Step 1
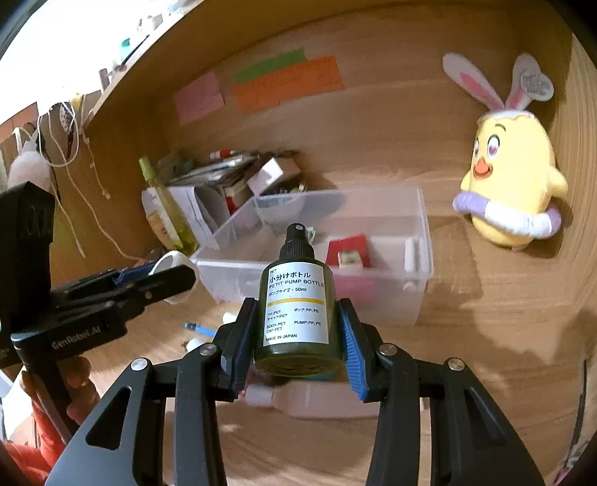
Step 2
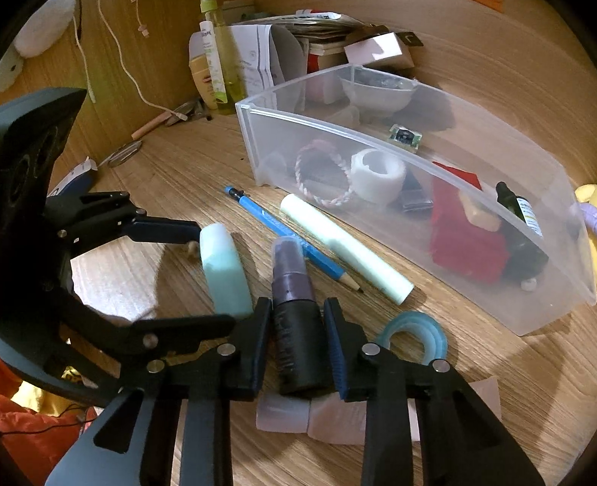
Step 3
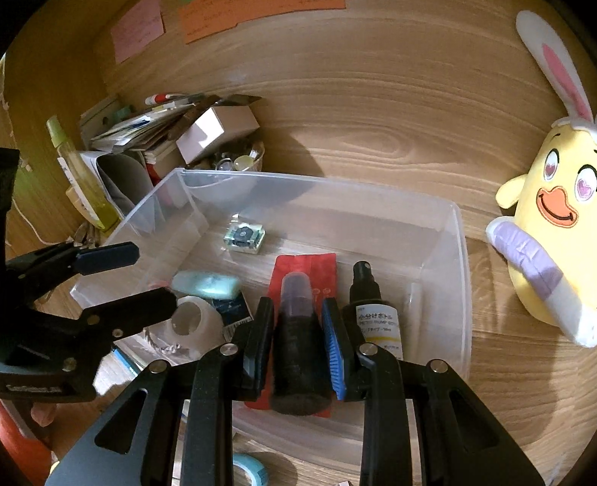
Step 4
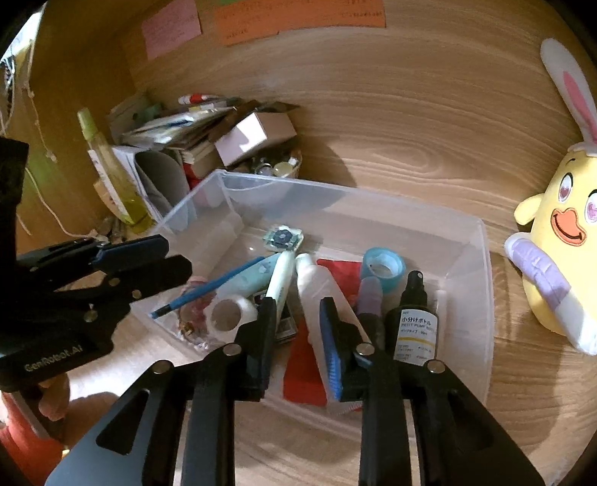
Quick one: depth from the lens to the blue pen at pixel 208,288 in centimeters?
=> 20.2
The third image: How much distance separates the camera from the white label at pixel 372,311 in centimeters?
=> 12.6
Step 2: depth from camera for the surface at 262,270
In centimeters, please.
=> 15.2
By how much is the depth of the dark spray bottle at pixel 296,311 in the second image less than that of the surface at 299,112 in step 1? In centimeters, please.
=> 26.1
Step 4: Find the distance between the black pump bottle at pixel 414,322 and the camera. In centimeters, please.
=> 13.0
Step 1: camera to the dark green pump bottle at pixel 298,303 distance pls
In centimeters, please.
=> 9.9
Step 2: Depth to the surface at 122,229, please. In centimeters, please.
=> 12.1
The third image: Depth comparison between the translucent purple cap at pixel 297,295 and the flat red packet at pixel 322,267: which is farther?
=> flat red packet
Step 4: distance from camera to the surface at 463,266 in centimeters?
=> 15.9
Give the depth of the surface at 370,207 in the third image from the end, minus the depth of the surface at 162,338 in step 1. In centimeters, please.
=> -13.0
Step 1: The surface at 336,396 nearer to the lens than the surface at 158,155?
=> yes
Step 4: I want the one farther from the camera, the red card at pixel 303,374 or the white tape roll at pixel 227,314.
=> white tape roll
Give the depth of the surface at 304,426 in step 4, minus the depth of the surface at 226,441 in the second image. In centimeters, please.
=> 8.6
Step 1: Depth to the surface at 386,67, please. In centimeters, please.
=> 26.7
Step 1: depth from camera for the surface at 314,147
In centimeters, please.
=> 40.0
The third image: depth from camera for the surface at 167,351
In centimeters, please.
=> 15.6
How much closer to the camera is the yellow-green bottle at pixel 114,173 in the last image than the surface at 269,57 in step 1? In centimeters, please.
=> 7.3
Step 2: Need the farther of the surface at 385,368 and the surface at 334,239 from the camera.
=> surface at 334,239
